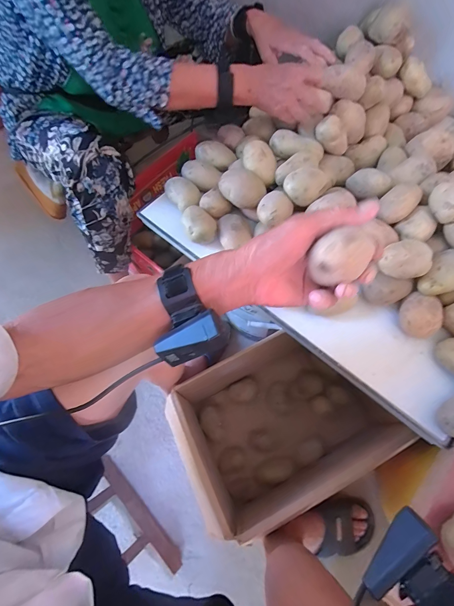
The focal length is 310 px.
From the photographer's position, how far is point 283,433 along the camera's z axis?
2.426 feet

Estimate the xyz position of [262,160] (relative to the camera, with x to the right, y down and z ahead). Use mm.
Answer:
(59, -234, 511)

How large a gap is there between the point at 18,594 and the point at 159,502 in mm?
460

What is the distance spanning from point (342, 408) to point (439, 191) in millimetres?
515

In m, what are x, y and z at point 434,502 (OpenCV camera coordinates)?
(0.249, 0.239, 0.373)

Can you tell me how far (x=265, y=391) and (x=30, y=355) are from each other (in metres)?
0.614

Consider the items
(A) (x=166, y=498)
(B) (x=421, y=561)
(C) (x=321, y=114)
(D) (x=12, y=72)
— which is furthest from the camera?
(A) (x=166, y=498)

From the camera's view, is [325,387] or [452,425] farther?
[325,387]

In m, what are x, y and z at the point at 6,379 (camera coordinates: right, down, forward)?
(-0.202, 0.070, 0.285)

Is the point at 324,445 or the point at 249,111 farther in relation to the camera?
the point at 324,445

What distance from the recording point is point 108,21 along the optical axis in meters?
0.611

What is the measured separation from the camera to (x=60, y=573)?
326 millimetres

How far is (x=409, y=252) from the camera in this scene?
1.319ft

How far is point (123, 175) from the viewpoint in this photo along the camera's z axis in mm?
562

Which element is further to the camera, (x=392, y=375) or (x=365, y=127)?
(x=365, y=127)

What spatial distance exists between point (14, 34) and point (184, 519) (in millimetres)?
1025

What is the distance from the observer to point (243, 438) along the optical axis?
743mm

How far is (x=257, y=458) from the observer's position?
72.8 centimetres

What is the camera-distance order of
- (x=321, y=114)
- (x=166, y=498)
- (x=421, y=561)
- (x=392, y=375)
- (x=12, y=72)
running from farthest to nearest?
(x=166, y=498), (x=12, y=72), (x=321, y=114), (x=392, y=375), (x=421, y=561)

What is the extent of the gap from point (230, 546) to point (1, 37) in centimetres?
113.0

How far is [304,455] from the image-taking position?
0.725 meters

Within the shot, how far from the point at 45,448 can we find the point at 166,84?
0.533m

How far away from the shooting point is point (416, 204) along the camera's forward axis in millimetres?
446
